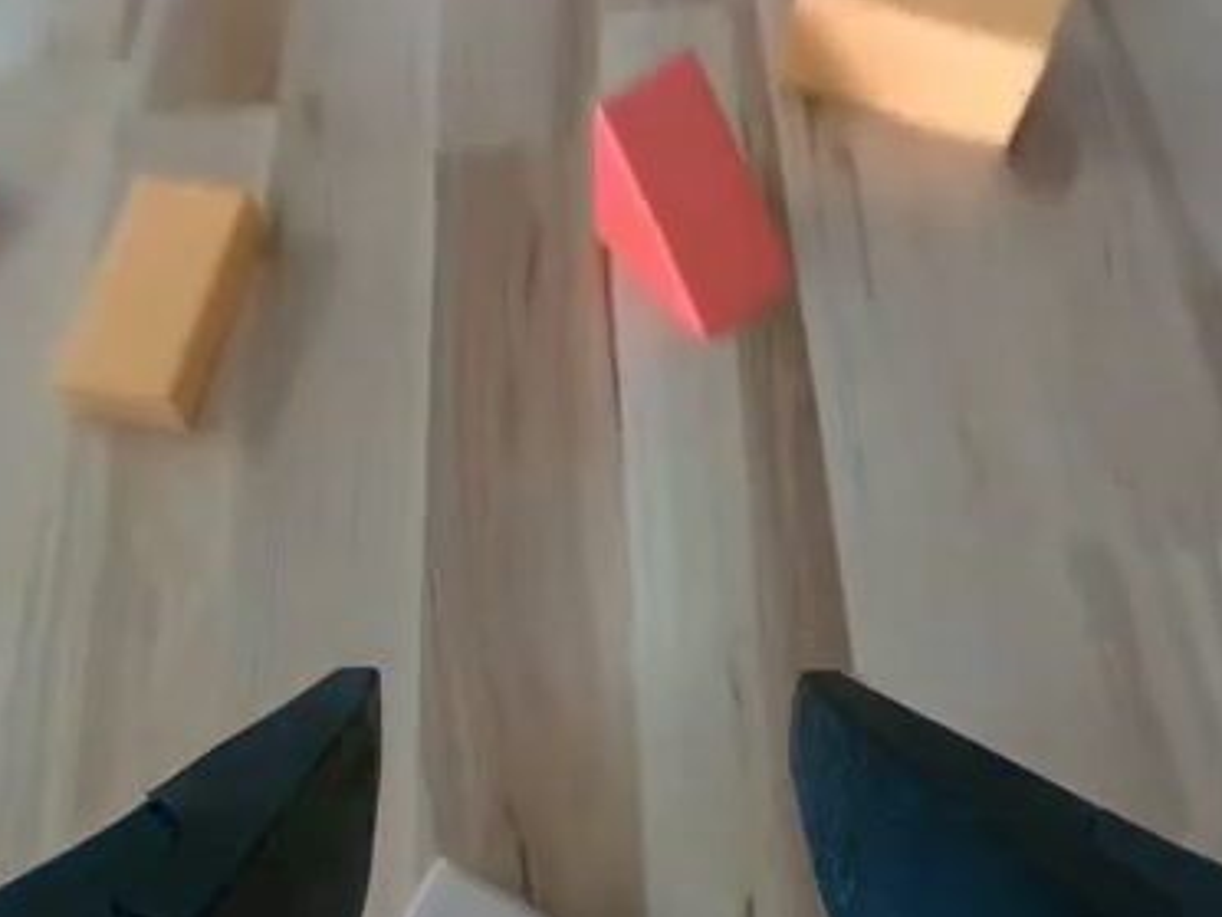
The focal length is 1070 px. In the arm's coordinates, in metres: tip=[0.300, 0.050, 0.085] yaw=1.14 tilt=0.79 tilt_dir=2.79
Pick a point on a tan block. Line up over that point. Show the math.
Tan block: at (927, 18)
Spot straight below the gripper: (607, 871)
Gap right in the picture ≈ 0.082 m
Gap up in the picture ≈ 0.186 m
Picture right, in the arm's axes = (cos(yaw), sin(yaw)) = (cos(1.14), sin(1.14)) = (0.418, 0.909)
Picture up, in the arm's axes = (-sin(yaw), cos(yaw)) = (-0.909, 0.418)
Move = gap right · picture right + gap up · picture up = 0.082 · (0.418, 0.909) + 0.186 · (-0.909, 0.418) = (-0.135, 0.152) m
Goal = tip + move = (0.300, 0.050) + (-0.135, 0.152) = (0.165, 0.202) m
Distance to move = √((-0.135)² + 0.152²) = 0.203 m
Lined up already (within 0.02 m)? 0.203 ≥ 0.02, so no
